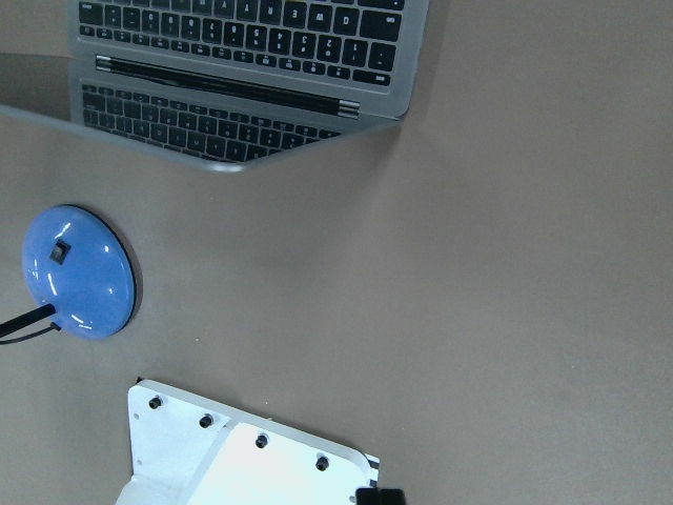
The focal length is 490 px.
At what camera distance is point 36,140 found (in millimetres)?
470

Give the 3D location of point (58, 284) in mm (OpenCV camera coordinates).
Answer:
(-279, 34, 486)

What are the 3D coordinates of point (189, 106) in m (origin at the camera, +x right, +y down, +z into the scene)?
(-0.081, -0.079, 0.267)

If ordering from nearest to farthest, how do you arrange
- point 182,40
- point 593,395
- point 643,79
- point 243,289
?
point 643,79 → point 593,395 → point 182,40 → point 243,289

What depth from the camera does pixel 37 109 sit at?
0.596 feet

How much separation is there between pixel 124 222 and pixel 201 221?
88mm

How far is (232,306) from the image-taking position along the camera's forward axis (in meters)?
0.435

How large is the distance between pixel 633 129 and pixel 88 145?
43.5cm

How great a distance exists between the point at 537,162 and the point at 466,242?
70mm

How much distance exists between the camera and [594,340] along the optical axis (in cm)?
32.7

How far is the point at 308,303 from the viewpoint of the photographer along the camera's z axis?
404 millimetres

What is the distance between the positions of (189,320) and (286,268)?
0.404 ft

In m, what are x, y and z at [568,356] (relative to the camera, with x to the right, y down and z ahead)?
(0.159, 0.073, 0.336)

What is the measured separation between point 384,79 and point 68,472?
0.606 m

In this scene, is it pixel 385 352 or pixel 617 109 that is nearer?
pixel 617 109

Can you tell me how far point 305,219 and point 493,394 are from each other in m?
0.195

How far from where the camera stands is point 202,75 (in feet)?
1.227

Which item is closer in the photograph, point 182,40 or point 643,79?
point 643,79

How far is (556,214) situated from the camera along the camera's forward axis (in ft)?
1.031

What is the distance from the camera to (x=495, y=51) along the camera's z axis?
302mm

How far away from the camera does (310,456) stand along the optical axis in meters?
0.427

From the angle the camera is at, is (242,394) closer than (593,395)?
No

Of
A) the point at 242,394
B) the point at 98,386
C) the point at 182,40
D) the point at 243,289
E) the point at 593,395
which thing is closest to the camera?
the point at 593,395
